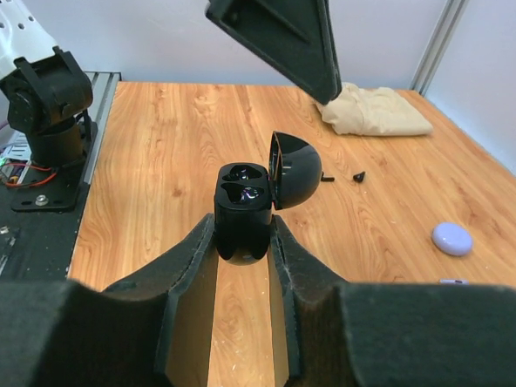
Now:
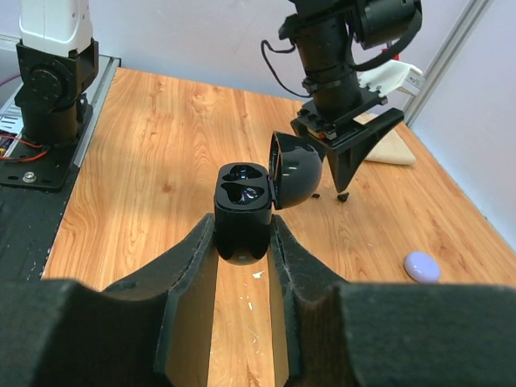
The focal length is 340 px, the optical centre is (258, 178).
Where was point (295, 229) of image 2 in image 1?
[310, 217]
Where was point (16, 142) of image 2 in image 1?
[27, 168]
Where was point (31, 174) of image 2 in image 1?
[43, 197]
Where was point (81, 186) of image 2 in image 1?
[93, 202]
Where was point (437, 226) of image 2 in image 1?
[465, 193]
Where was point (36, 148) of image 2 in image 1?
[45, 171]
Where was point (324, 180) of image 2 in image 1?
[338, 163]
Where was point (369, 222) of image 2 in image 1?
[389, 199]
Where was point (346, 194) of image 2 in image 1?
[362, 174]
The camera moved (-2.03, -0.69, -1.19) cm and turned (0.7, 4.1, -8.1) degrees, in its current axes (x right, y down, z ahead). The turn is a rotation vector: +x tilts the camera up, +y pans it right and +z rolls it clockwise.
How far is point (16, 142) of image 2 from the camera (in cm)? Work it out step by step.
Same point in image 1: (27, 168)
Lens distortion: small
Corrected for the turn = (27, 168) rotated by (-0.7, -4.1, 8.1) degrees = (-6, 136)
Shift in x = -6 − 16 = -22 px
Pixels from centre = -6 − 258 = -264 px
Depth = (focal length × move right − pixels from centre × move ahead) ÷ shift = (340 × (-2.03) − (-264) × (-1.19)) ÷ (-22) = (-690.2 − 314.16) ÷ (-22) = -1004.36 ÷ (-22) = 45.7 cm
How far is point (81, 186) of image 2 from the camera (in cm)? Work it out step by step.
Same point in image 1: (93, 202)
Lens distortion: small
Corrected for the turn = (93, 202) rotated by (-0.7, -4.1, 8.1) degrees = (60, 181)
Shift in x = 60 − 81 = -21 px
Pixels from centre = 60 − 258 = -198 px
Depth = (focal length × move right − pixels from centre × move ahead) ÷ shift = (340 × (-2.03) − (-198) × (-1.19)) ÷ (-21) = (-690.2 − 235.62) ÷ (-21) = -925.82 ÷ (-21) = 44.1 cm
